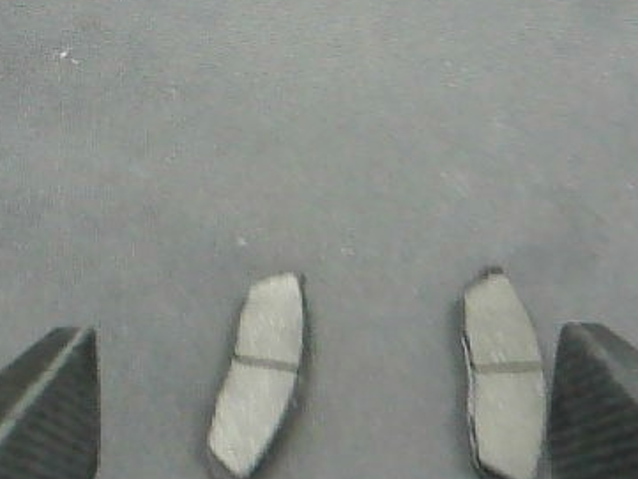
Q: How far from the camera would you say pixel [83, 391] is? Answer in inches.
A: The camera is 5 in from pixel [83, 391].
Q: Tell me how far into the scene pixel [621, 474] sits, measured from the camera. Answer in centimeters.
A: It's roughly 10 cm from the lens.
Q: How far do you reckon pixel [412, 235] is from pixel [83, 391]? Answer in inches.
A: Around 14 in.
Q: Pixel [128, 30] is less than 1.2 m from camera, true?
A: yes
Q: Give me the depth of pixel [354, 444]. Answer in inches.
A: Its depth is about 17 in.
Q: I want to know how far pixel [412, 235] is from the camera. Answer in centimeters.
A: Looks like 47 cm.
